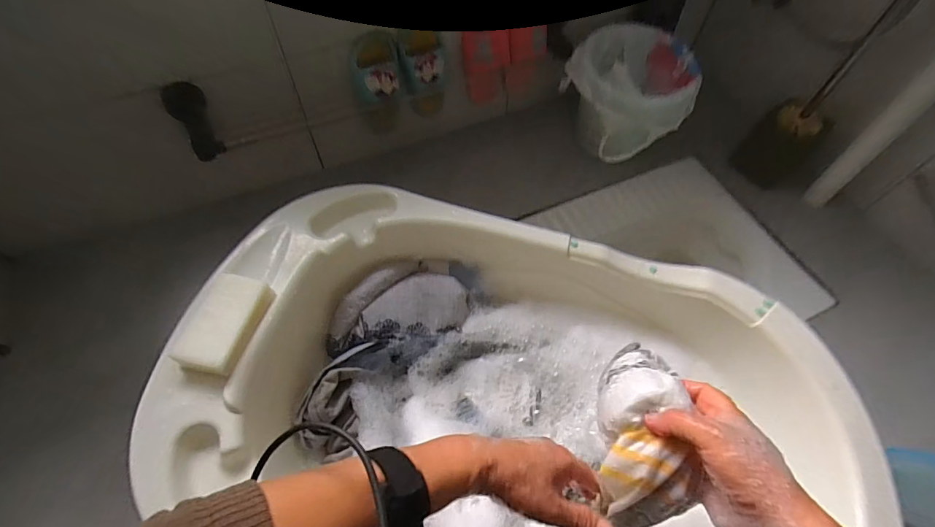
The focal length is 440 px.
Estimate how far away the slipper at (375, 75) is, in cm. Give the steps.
Edges: (368, 31), (387, 132)
Physical size across the view ≈ 20.0 cm
Size in the image = sqrt((387 - 368)^2 + (132 - 31)^2) = 103 px
Depth = focal length * physical size / size in the image = 440 * 20.0 / 103 = 85.4 cm
